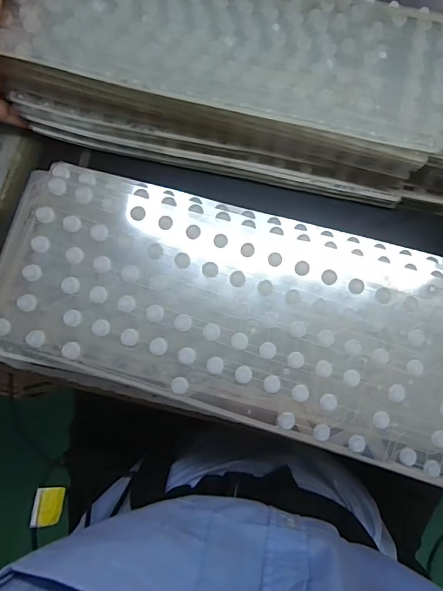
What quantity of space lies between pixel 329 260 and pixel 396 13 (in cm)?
20.1

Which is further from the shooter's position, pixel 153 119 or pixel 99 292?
pixel 153 119

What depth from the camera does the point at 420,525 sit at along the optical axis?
1.845ft

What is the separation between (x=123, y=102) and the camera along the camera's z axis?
335 mm

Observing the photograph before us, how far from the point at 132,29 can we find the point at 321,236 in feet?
0.669

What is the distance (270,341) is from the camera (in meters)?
0.266

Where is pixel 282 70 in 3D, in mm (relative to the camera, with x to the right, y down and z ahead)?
(46, -164, 295)

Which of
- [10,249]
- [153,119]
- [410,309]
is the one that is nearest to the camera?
[410,309]

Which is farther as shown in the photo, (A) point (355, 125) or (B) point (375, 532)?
(B) point (375, 532)

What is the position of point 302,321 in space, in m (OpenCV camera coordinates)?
(0.055, 0.017, 0.265)

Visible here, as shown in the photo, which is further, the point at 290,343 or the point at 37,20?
the point at 37,20

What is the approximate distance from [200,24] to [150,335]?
0.230m

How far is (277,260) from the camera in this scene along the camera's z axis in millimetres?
272

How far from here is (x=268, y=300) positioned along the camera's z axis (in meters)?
0.270

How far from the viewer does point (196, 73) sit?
11.90 inches

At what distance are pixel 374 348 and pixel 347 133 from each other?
0.499 ft

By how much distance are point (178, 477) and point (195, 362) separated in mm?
211

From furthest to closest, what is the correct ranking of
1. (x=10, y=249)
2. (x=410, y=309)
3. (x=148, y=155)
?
(x=148, y=155), (x=10, y=249), (x=410, y=309)

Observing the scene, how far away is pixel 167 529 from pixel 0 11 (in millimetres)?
362

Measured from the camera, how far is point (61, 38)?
12.26 inches

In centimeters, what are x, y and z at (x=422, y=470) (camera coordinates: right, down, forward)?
(12.9, 11.1, 24.9)

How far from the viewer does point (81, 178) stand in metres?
0.297

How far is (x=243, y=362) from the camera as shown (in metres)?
0.267
